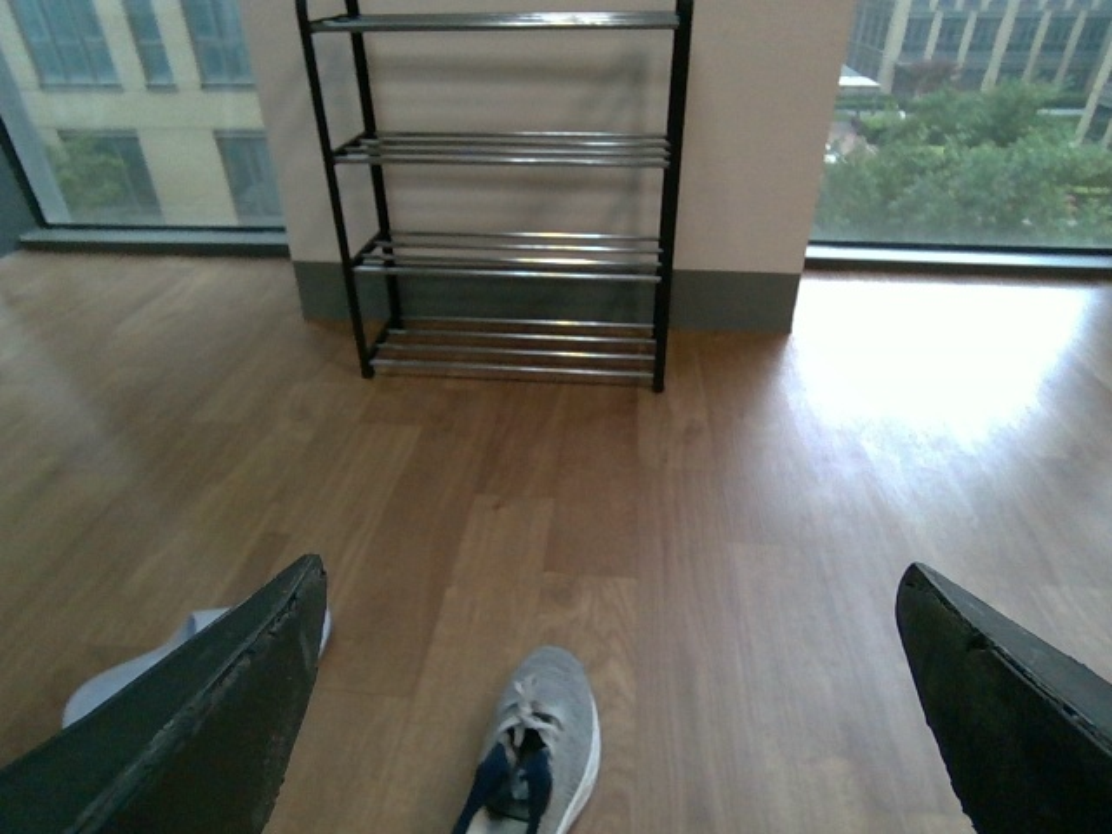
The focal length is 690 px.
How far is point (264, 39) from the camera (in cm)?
111.9
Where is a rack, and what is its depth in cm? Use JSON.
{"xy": [542, 346], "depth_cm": 123.0}
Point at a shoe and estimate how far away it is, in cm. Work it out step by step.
Location: (539, 768)
Endpoints: (488, 734), (596, 773)
Span in pixels = √((596 − 488)² + (773 − 734)²) = 115 px
Real span ≈ 8.9 cm
Distance from the camera = focal length × real span / span in pixels = 690 × 8.9 / 115 = 53.4 cm
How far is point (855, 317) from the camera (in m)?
1.340
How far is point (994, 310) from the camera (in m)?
1.361
